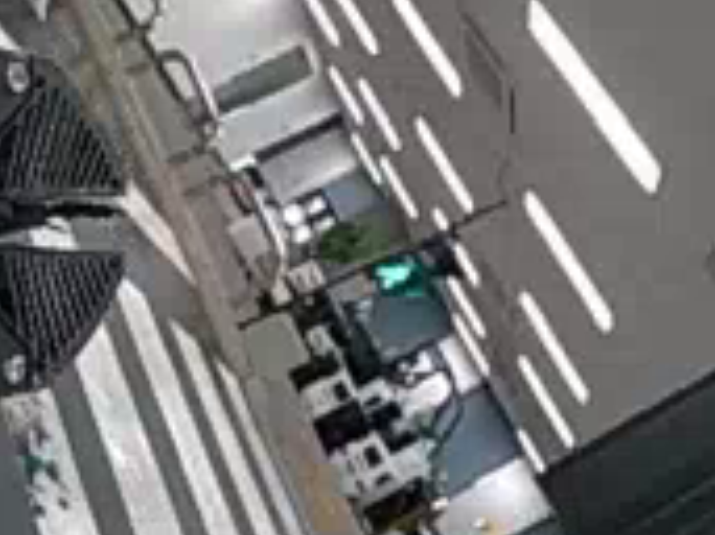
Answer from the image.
Q1. Compare pixel [675, 294] with pixel [432, 119]: which one is closer to the camera?
A1. Pixel [675, 294] sits closer.

Q2. How much is the distance from pixel [48, 461] to pixel [282, 194]?
A2. Roughly 5.33m in a straight line.

Q3. Checking: how far is pixel [641, 461] from my camera right now?
A3. It's about 1.54m away.

Q4. How far does pixel [432, 119] sit from pixel [558, 261]?
A4. Approximately 1.79m.

